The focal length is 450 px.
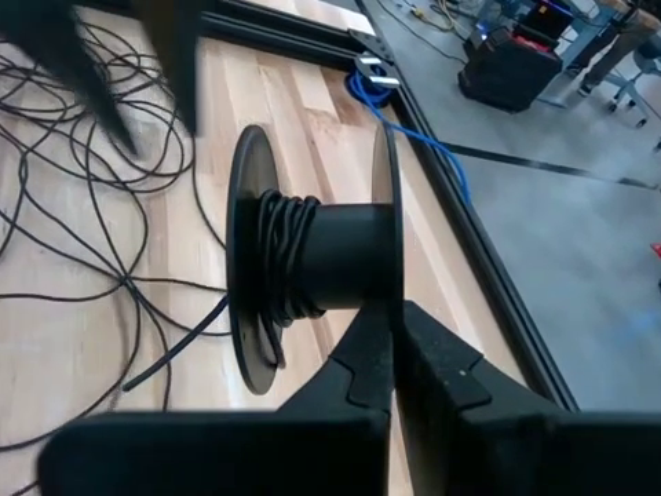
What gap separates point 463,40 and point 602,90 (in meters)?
1.61

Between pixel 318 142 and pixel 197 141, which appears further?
pixel 318 142

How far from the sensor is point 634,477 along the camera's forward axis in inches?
1.33

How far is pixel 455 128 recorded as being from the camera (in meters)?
2.38

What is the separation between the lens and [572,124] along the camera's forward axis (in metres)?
3.15

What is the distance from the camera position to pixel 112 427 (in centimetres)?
3.5

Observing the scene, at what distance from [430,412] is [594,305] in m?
2.27

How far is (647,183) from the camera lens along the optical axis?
311.8 centimetres

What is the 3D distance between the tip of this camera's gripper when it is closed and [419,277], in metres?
0.33

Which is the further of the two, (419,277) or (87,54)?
(419,277)

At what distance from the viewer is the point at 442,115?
94.89 inches

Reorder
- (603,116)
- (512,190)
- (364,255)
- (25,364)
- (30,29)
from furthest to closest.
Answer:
(603,116), (512,190), (25,364), (30,29), (364,255)

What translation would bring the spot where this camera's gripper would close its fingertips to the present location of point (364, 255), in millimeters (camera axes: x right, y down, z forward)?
(-6, -16, 4)

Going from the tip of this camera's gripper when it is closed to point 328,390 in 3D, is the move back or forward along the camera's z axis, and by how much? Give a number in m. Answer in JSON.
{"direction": "back", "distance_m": 0.047}

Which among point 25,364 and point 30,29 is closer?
point 30,29

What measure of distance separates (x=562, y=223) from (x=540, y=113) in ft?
3.71

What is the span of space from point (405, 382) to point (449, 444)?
0.02 metres

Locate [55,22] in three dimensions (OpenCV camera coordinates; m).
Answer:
(-0.103, -0.085, 0.169)

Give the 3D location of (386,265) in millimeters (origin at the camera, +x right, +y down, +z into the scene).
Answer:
(14, 4, 112)

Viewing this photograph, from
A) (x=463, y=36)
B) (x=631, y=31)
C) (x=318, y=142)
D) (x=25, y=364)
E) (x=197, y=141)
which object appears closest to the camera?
(x=25, y=364)

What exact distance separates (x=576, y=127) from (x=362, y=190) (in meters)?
3.33

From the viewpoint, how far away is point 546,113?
120.54 inches

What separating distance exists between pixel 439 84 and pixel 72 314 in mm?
2679

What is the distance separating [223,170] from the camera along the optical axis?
41.1 centimetres

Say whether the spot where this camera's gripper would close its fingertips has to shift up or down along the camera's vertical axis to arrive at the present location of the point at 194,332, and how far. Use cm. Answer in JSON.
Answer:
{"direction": "down", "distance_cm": 3.8}

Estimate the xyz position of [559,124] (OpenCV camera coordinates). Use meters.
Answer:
(1.620, -0.869, 3.053)

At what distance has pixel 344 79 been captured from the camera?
1.956ft
